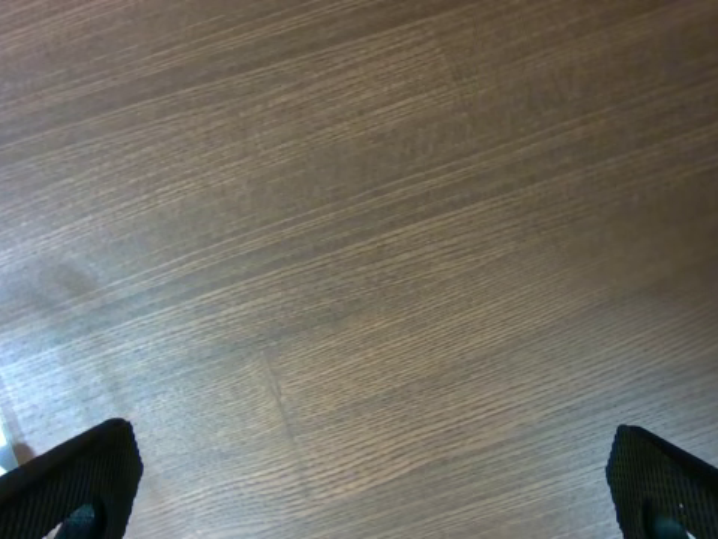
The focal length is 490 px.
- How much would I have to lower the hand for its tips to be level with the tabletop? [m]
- 0.202 metres.
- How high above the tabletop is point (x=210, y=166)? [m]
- 0.000 metres.
